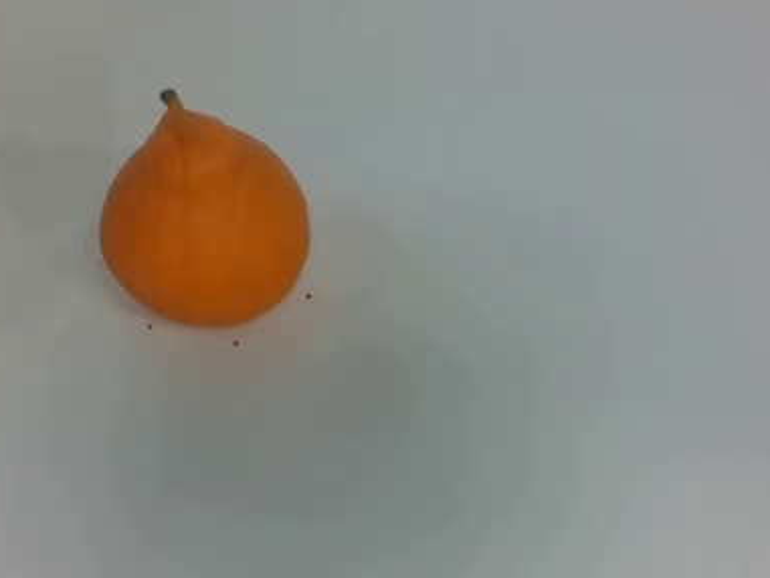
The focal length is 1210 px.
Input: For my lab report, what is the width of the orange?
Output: 8.1 centimetres
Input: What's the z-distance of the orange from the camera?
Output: 44.6 centimetres
